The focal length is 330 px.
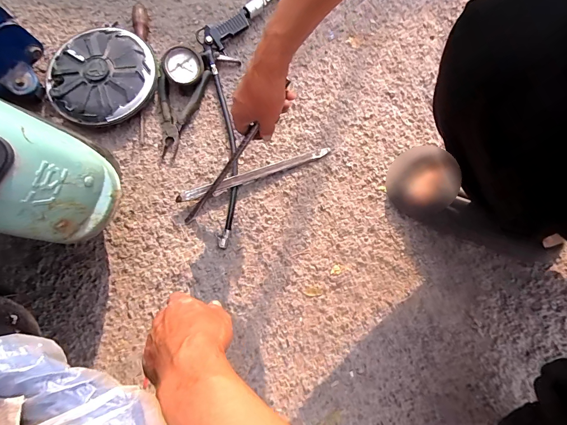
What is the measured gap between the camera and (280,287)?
1.875ft

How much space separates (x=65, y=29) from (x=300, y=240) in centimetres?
62.9

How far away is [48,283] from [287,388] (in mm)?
448

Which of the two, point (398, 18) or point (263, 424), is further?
point (398, 18)

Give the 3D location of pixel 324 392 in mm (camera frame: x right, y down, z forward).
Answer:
(67, 295, 536)

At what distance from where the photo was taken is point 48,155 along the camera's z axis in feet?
0.96

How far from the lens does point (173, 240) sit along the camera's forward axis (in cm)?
58.7

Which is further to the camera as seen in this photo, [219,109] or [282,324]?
[219,109]

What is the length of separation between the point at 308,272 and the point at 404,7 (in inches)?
23.03

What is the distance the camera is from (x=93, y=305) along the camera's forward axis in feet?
1.85

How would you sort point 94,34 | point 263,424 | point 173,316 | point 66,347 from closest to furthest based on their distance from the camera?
point 263,424
point 173,316
point 66,347
point 94,34

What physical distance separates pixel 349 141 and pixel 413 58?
22.2 centimetres

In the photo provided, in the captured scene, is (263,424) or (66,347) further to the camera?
(66,347)

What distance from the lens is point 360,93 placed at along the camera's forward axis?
64.4cm

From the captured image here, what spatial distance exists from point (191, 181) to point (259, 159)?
5.25 inches

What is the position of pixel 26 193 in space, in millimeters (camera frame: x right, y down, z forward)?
(-223, -16, 284)

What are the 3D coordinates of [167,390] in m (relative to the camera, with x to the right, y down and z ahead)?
(-0.084, 0.129, 0.237)

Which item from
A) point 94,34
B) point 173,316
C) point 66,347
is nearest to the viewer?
point 173,316

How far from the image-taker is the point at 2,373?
0.609ft

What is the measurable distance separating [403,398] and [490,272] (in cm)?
26.4

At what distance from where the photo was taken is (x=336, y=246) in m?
0.58

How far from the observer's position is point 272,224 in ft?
1.95

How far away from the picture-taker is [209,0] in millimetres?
684
